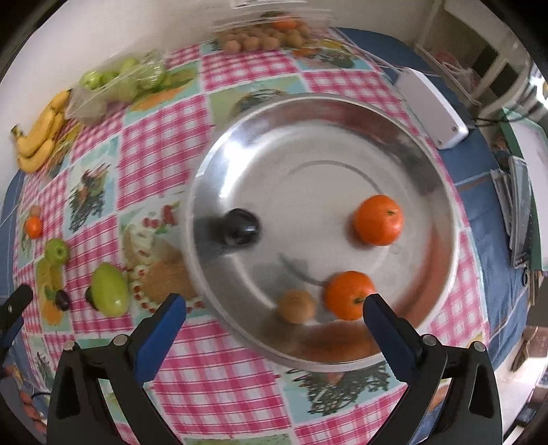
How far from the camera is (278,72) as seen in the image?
0.685ft

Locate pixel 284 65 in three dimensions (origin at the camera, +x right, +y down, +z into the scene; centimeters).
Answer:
(1.5, -22.4, 21.1)

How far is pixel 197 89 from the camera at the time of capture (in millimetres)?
207

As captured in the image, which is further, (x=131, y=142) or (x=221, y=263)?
(x=131, y=142)

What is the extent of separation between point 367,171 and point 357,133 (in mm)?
41

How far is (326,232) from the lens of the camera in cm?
17.0

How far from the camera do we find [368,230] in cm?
14.4

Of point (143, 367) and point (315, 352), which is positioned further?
point (315, 352)

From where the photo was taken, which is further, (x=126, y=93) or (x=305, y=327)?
(x=126, y=93)

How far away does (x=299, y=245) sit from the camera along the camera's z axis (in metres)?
0.168

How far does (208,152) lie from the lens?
0.499 feet

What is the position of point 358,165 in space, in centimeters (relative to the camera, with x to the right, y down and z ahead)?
(8.2, -6.6, 18.1)

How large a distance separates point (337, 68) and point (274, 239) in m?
0.251

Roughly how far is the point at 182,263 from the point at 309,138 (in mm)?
164

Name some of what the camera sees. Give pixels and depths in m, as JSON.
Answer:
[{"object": "dark plum", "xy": [240, 226], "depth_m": 0.151}, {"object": "steel plate", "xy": [308, 113], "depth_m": 0.173}, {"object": "white box", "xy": [432, 106], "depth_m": 0.165}, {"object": "brown fruit", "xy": [296, 306], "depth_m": 0.139}]

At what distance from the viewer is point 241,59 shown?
0.223m

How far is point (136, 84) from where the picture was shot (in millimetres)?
190

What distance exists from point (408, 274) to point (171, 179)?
0.783ft
